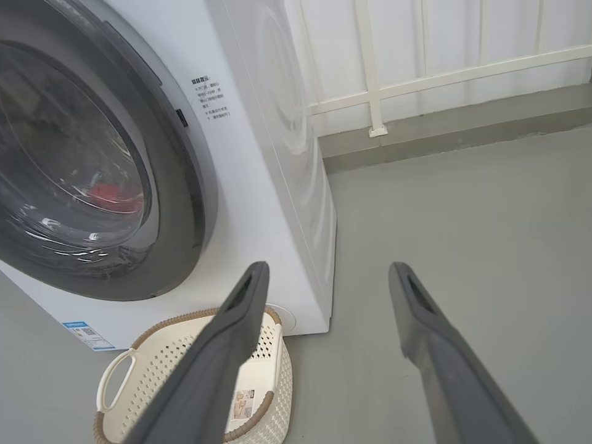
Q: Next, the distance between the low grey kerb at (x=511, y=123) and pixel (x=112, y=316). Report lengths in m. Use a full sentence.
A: Taking depth into account, the low grey kerb at (x=511, y=123) and pixel (x=112, y=316) are 1.269m apart.
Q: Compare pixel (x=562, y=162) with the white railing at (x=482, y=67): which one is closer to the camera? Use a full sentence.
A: Comparing how far pixel (x=562, y=162) and the white railing at (x=482, y=67) are from the camera, the nearer is pixel (x=562, y=162).
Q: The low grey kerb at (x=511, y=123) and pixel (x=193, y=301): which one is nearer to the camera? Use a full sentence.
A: Out of the low grey kerb at (x=511, y=123) and pixel (x=193, y=301), closest to the camera is pixel (x=193, y=301).
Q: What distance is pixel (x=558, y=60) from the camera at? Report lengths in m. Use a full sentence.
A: From where the picture was taken, pixel (x=558, y=60) is about 0.943m away.
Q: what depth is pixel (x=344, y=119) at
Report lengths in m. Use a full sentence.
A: The estimated depth of pixel (x=344, y=119) from the camera is 1.197m.
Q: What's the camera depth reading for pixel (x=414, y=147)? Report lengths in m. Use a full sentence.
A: Judging by eye, pixel (x=414, y=147) is 1.075m from the camera.
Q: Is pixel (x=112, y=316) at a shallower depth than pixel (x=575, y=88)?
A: yes
